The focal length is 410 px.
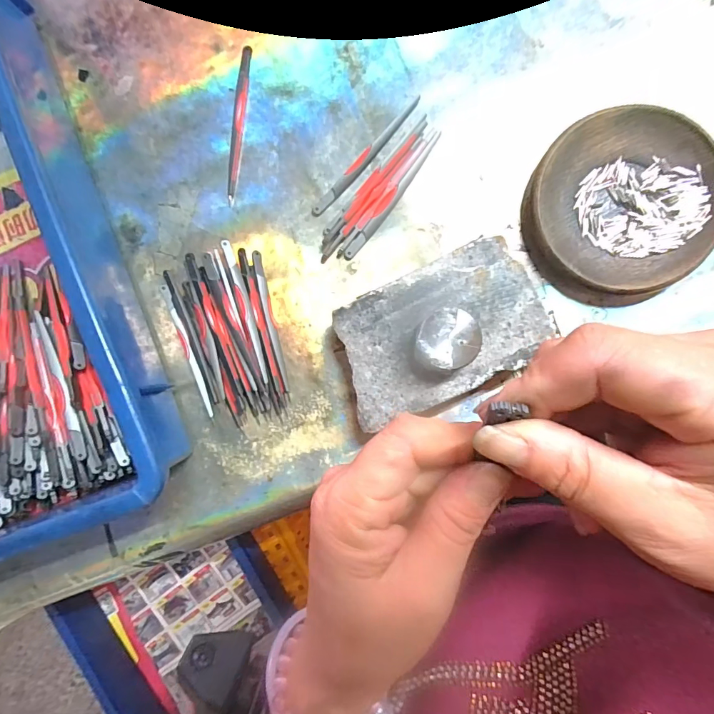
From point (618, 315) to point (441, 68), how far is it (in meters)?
0.205

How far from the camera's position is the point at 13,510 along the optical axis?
286mm

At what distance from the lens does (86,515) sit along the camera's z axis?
0.235m

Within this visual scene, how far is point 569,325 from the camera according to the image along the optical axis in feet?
0.900

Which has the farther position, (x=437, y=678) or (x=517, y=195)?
(x=517, y=195)

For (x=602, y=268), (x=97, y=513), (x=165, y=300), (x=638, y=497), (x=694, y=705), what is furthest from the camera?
(x=165, y=300)

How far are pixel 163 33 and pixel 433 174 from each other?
227mm

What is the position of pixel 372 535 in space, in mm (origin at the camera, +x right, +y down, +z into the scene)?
(6, 66, 152)

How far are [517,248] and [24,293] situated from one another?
0.358 m

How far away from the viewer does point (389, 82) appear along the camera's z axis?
0.927 ft

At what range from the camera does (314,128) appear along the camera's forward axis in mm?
290

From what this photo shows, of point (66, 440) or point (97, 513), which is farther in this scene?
point (66, 440)

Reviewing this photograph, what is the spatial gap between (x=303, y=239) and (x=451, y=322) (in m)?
0.130

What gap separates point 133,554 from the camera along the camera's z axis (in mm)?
312

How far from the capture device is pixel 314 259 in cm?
29.3

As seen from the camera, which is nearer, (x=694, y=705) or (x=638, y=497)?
(x=638, y=497)

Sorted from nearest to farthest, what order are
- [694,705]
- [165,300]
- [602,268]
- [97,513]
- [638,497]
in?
[638,497] → [694,705] → [97,513] → [602,268] → [165,300]

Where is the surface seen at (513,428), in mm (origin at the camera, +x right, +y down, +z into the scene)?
(49, 22, 128)

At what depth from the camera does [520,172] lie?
10.82 inches

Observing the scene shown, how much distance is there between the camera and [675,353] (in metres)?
0.107

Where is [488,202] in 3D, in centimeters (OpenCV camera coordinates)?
(9.0, -10.5, 27.9)

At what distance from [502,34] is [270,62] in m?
0.160

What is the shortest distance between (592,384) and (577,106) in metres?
0.244
